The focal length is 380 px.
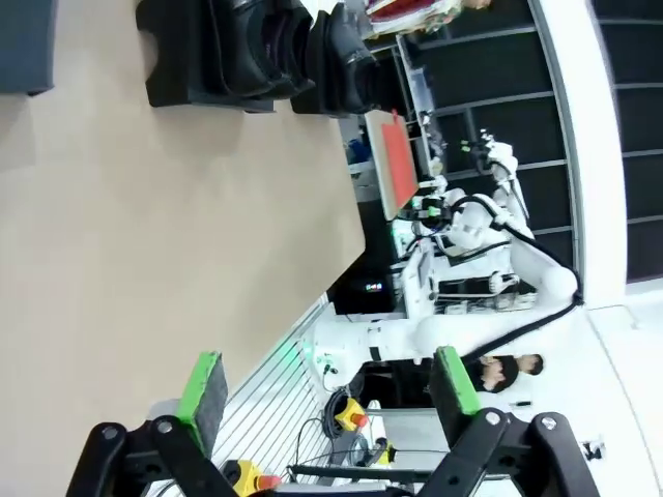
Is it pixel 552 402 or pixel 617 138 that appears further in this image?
pixel 617 138

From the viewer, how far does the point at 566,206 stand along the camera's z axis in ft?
12.587

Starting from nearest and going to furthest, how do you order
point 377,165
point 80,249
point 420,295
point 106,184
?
1. point 80,249
2. point 106,184
3. point 377,165
4. point 420,295

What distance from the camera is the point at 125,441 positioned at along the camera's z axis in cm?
8.9

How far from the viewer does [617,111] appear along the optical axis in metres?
3.085

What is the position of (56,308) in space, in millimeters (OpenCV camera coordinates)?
(-253, 50, 279)

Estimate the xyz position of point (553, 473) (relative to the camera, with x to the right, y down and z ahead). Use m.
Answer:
(0.058, 0.057, 0.074)

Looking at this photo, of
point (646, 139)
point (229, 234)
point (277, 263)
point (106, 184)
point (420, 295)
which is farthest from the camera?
point (646, 139)

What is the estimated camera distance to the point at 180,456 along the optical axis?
0.086 m

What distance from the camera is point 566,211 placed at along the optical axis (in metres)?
3.849

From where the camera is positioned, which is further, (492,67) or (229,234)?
(492,67)

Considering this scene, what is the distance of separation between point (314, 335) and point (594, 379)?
114.66 inches

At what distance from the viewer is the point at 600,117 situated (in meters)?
3.213

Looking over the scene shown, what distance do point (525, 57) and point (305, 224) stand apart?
4296mm

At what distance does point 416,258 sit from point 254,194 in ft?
6.156

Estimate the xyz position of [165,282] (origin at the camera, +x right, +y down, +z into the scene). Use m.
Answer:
(-0.196, 0.033, 0.415)

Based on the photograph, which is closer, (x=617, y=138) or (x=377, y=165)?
(x=377, y=165)

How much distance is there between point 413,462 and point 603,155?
368.3 cm

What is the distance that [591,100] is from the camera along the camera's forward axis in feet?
10.533

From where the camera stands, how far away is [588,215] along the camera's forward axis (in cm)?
352.7

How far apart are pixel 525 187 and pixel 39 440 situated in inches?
184.42

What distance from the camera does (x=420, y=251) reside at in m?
2.454

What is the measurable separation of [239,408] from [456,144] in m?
4.297
